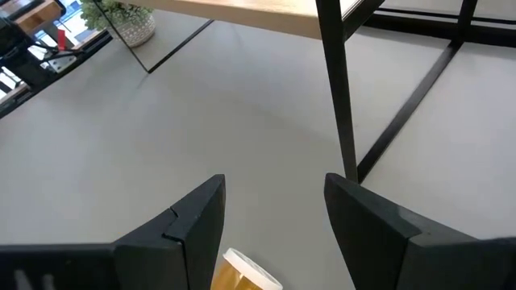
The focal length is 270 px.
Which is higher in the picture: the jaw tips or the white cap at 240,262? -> The jaw tips are higher in the picture.
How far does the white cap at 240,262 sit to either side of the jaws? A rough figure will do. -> Something like 0.02 meters to the left.
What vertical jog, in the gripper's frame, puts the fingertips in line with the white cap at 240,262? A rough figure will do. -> Go 0.08 meters down.
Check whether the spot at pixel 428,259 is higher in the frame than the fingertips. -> No.
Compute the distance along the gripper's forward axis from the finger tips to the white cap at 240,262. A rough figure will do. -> The white cap at 240,262 is 0.04 meters ahead.
